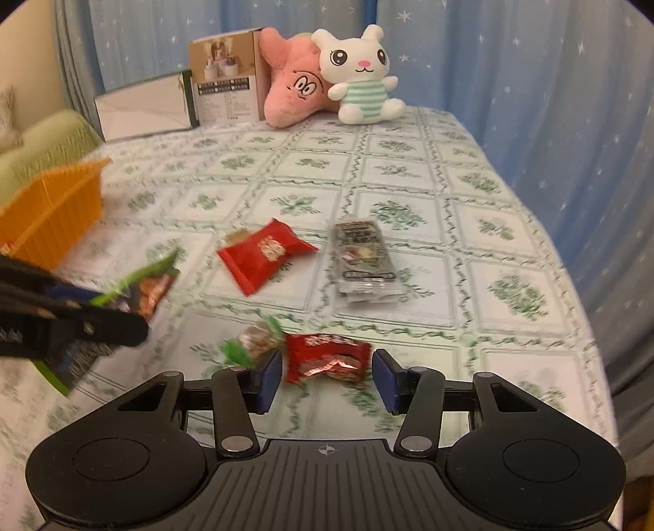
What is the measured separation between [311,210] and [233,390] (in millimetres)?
234

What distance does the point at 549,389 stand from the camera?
6.01 inches

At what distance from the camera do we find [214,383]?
8.3cm

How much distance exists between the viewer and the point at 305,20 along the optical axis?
0.552m

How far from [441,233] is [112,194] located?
42.9cm

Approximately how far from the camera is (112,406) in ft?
0.199

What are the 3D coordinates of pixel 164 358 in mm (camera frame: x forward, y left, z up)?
(180, 108, -50)

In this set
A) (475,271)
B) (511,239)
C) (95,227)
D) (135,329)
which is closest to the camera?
(135,329)

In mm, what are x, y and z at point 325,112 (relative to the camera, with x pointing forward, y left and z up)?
(518, 0, 324)

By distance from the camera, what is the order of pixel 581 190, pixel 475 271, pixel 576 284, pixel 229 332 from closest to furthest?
pixel 229 332
pixel 475 271
pixel 581 190
pixel 576 284

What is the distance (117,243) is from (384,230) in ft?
0.902

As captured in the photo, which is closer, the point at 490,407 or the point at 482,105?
the point at 490,407

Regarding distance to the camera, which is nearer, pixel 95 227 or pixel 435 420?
pixel 435 420

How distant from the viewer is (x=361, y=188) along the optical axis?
315 millimetres

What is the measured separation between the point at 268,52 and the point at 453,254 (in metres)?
0.471

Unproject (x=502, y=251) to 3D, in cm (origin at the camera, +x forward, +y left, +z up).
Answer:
(24.5, -16.1, 2.9)

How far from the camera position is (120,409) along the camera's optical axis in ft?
0.203

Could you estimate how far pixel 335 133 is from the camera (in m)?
0.435

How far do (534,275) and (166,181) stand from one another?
1.428ft

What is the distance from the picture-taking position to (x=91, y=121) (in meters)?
1.017

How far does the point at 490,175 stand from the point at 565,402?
0.962 ft

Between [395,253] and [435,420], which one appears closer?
[435,420]

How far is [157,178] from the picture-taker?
0.363 metres
